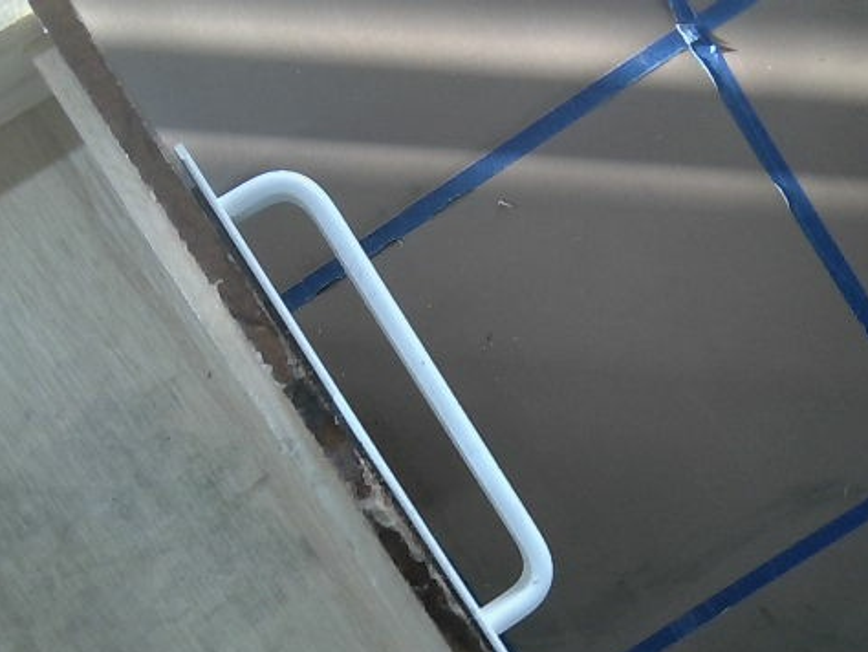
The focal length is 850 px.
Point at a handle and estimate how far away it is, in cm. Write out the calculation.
Position in the image: (281, 187)
Endpoints: (255, 179), (530, 612)
Size in pixels = sqrt((530 - 255)^2 + (612 - 179)^2) = 513 px
Physical size ≈ 16.3 cm
Distance from the camera = focal length * physical size / size in pixels = 850 * 16.3 / 513 = 27.0 cm
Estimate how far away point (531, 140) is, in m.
0.398
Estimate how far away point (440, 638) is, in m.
0.249
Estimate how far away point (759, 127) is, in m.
0.397
